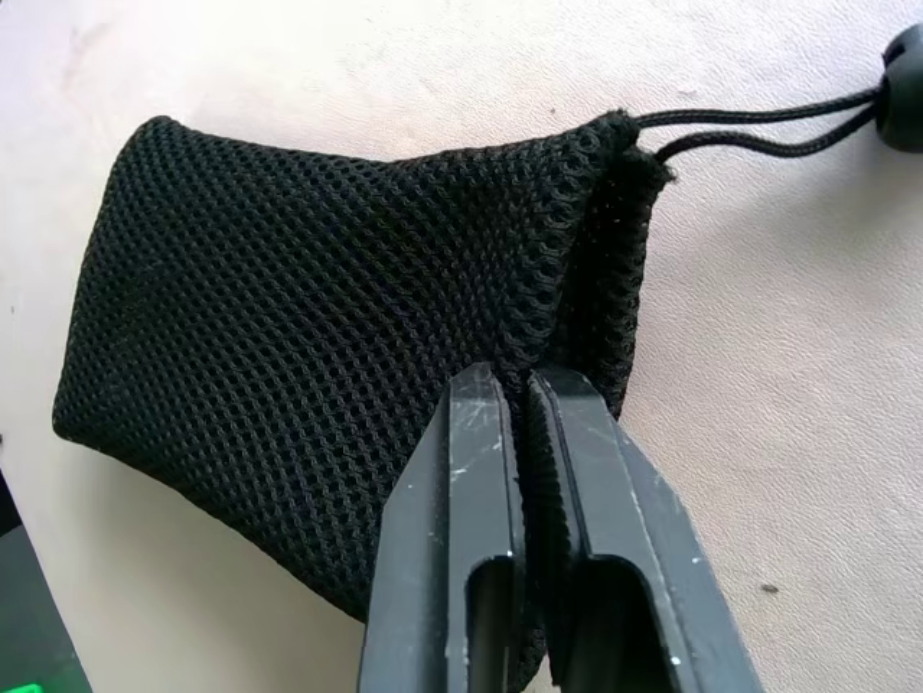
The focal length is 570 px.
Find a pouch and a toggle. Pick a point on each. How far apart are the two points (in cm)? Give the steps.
Pouch: pixel (330, 332), depth ≈ 11.1 cm
Toggle: pixel (904, 87), depth ≈ 9.0 cm
Gap in the image plane ≈ 10.4 cm
Depth gap = 11.1 − 9.0 = 2.1 cm
Distance = √(gap in the image plane² + depth gap²) = √(10.4² + 2.1²) = 10.6 cm
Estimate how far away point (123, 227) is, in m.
0.14
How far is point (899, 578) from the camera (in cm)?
10.1
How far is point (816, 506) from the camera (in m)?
0.11
